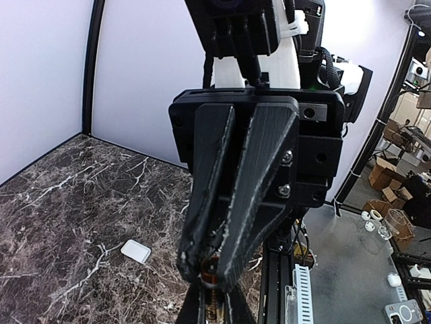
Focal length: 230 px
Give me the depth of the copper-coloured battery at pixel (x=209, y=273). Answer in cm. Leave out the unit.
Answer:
7.9
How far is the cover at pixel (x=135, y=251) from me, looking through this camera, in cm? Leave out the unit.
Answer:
44.4
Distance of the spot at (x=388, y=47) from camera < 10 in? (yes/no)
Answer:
No
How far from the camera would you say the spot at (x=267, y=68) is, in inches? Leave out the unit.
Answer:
4.8
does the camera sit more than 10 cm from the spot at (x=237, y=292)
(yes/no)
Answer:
No
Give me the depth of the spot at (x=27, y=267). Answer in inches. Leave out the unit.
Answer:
12.6
